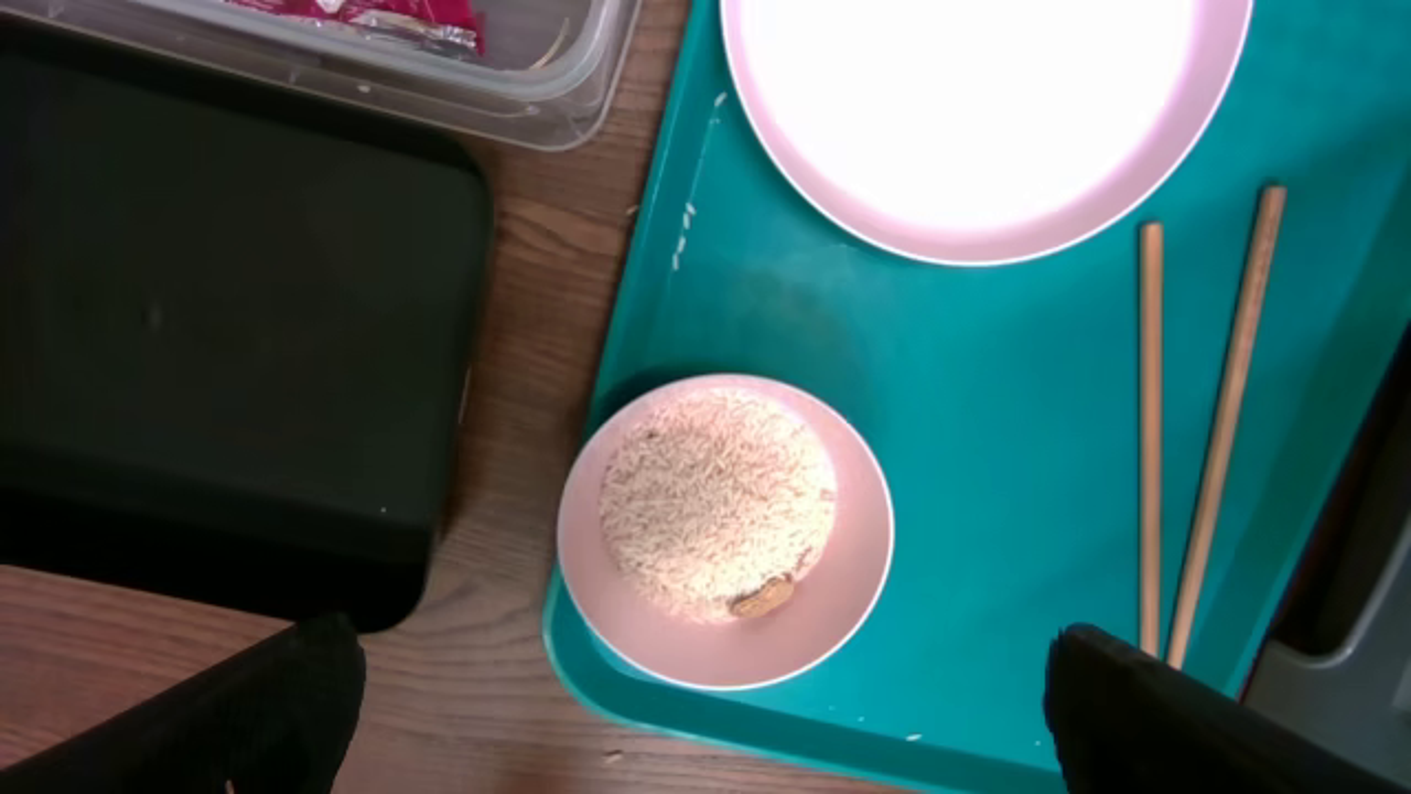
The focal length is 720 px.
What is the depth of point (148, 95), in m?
0.261
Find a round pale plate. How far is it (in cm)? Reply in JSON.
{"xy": [984, 111], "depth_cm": 27.1}
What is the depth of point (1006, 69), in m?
0.269
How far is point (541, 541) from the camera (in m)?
0.306
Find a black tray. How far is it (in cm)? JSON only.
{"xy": [221, 331], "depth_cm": 28.0}
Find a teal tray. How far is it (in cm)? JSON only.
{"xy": [995, 576], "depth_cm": 31.3}
